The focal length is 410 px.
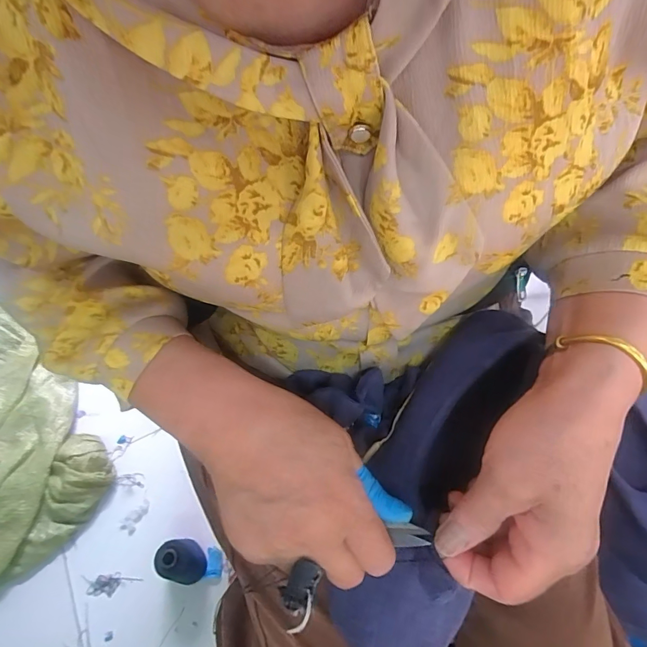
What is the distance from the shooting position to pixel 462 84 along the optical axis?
0.18m

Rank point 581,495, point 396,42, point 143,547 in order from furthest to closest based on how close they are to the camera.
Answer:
point 143,547 → point 581,495 → point 396,42

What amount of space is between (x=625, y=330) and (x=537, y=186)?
0.09 m

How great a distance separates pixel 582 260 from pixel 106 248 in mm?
274

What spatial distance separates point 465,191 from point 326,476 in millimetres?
163

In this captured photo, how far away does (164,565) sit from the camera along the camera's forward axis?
59.7 cm

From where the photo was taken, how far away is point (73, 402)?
83.1 cm

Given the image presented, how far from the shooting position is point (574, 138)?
0.20m

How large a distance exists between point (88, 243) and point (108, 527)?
70.8 cm

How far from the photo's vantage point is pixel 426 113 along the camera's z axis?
0.19m

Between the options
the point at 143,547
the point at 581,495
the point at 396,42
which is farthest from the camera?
the point at 143,547

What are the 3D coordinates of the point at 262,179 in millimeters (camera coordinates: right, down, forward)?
(-30, -72, 202)

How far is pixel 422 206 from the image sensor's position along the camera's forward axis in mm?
200

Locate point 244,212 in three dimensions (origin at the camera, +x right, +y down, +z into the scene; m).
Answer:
(-0.040, -0.055, 0.203)

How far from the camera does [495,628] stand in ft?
0.91

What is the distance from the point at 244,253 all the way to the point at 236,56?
8.5cm

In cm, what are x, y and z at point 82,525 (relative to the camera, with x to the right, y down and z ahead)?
(-42.1, 35.3, 71.0)

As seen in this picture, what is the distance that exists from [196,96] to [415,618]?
1.008 feet

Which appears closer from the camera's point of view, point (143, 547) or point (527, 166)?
point (527, 166)

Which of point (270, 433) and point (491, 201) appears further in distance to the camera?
point (270, 433)

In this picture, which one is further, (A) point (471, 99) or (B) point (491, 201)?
(B) point (491, 201)

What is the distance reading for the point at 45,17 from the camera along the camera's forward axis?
0.484 feet

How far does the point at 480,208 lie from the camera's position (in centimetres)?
20.1
